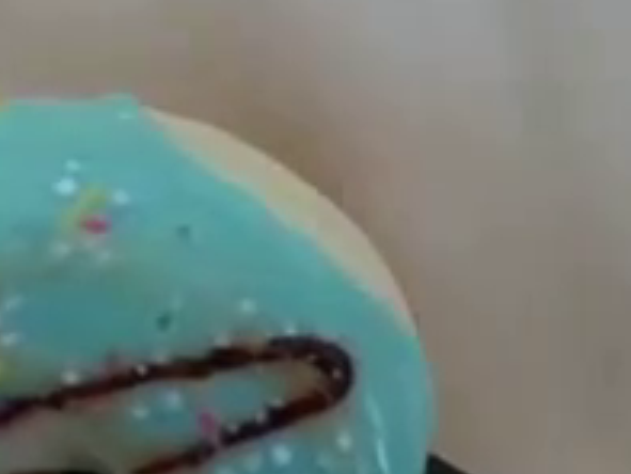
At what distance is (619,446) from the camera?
13.4 centimetres

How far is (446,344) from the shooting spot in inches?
5.14

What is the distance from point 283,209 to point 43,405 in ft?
0.089

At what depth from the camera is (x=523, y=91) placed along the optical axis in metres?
0.129

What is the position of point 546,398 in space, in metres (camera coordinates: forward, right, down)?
(0.132, 0.028, 0.020)

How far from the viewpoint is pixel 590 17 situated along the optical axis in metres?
0.130

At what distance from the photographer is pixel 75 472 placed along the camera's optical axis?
91 millimetres

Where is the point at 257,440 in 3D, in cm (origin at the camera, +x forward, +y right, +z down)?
(8.6, -0.5, 1.7)

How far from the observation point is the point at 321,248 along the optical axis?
9.2 cm

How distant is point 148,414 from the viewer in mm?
86

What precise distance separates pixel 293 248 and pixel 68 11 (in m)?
0.051

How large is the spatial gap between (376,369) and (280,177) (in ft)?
0.066

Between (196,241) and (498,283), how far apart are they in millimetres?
54

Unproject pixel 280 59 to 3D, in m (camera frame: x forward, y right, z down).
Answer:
(0.126, -0.005, -0.021)

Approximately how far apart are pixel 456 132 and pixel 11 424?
67 millimetres

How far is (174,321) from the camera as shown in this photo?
0.283 ft

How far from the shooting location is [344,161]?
128mm

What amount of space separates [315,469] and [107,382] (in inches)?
0.75
